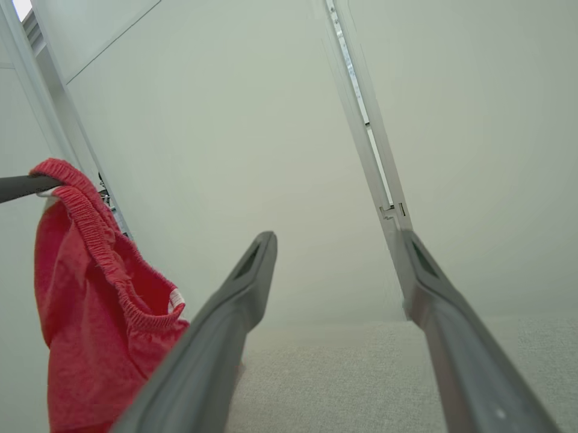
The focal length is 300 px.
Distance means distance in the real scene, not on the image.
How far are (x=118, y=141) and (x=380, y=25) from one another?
97.9cm

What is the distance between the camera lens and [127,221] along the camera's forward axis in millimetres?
1256

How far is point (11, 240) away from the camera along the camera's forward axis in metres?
0.840

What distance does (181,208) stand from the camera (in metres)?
1.097

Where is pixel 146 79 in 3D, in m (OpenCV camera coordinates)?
(-0.455, -0.443, 1.006)

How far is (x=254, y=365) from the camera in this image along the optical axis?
1.716 ft

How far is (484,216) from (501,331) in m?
0.347

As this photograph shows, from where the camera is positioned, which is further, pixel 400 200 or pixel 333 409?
pixel 400 200

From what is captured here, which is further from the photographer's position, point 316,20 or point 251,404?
point 316,20

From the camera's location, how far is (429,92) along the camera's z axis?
62.0cm

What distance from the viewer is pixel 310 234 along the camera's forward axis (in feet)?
2.879

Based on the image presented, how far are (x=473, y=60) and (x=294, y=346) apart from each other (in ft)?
2.200

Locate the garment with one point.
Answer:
(90, 313)

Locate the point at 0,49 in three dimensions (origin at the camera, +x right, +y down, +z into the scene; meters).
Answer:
(-0.919, -0.536, 1.000)

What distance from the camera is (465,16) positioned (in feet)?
1.804

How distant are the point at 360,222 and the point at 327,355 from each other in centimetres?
40.7

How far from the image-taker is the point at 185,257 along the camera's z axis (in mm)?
1162

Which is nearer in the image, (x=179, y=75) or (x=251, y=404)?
(x=251, y=404)
